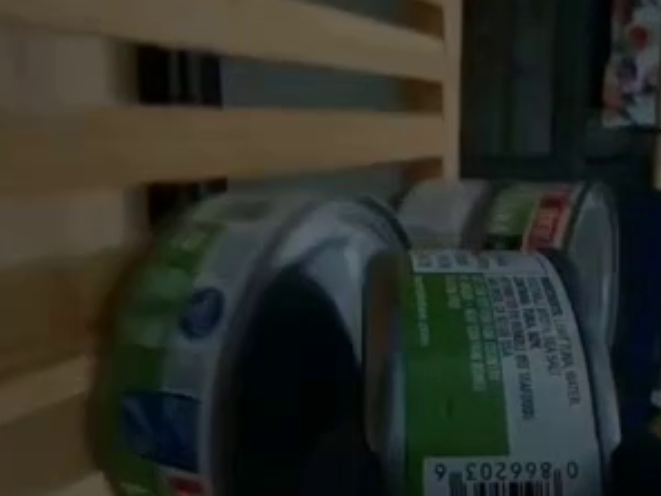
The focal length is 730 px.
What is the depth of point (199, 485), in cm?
13.4
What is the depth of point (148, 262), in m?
0.142
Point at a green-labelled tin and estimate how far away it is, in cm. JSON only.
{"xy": [492, 421], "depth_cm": 9.0}
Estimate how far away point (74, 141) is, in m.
0.127
